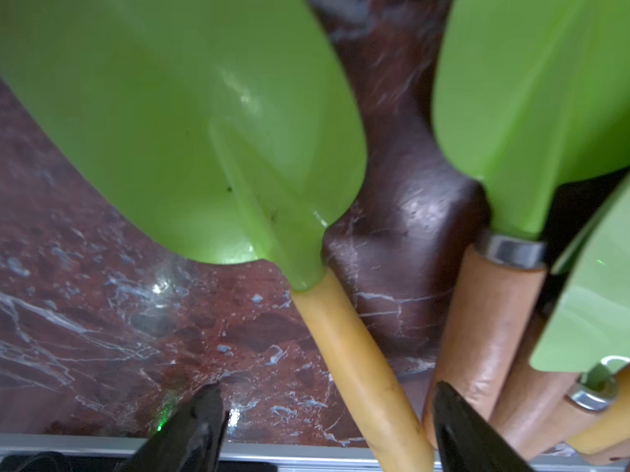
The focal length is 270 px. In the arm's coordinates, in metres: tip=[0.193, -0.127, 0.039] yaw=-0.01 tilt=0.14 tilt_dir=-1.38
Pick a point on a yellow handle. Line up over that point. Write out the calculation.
Yellow handle: pixel (359, 367)
Where the gripper would land: (325, 369)
Gap right in the image ≈ 0.013 m
Gap up in the image ≈ 0.003 m
Image right, in the arm's axes = (cos(yaw), sin(yaw)) = (cos(-0.01), sin(-0.01)) = (1.000, -0.010)
Image up, in the arm's axes = (-sin(yaw), cos(yaw)) = (0.010, 1.000)
Move = gap right × image right + gap up × image up = 0.013 × (1.000, -0.010) + 0.003 × (0.010, 1.000) = (0.013, 0.003) m
Goal = tip + move = (0.193, -0.127) + (0.013, 0.003) = (0.206, -0.124) m
Distance to move = √(0.013² + 0.003²) = 0.013 m
Lined up before moving (within 0.02 m)? 0.013 < 0.02, so yes
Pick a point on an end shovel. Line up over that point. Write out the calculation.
End shovel: pixel (198, 126)
Where the gripper would land: (325, 369)
Gap right in the image ≈ -0.033 m
Gap up in the image ≈ 0.079 m
Image right, in the arm's axes = (cos(yaw), sin(yaw)) = (cos(-0.01), sin(-0.01)) = (1.000, -0.010)
Image up, in the arm's axes = (-sin(yaw), cos(yaw)) = (0.010, 1.000)
Move = gap right × image right + gap up × image up = -0.033 × (1.000, -0.010) + 0.079 × (0.010, 1.000) = (-0.032, 0.079) m
Goal = tip + move = (0.193, -0.127) + (-0.032, 0.079) = (0.161, -0.048) m
Distance to move = √((-0.032)² + 0.079²) = 0.085 m
Lined up before moving (within 0.02 m)? 0.085 ≥ 0.02, so no
